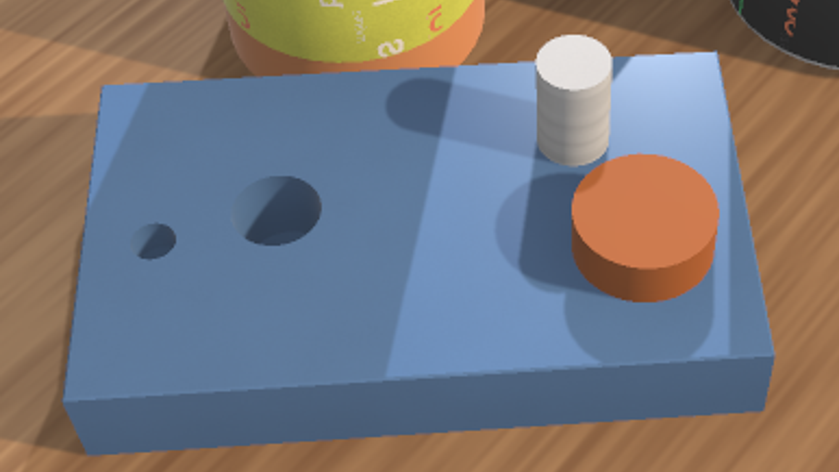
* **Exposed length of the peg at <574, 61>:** 24 millimetres
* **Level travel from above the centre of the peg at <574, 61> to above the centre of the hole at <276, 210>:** 66 millimetres
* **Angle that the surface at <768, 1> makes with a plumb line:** 0°
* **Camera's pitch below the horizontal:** 52°
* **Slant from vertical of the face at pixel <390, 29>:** 0°
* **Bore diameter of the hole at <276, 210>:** 19 millimetres
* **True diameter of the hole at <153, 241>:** 9 millimetres
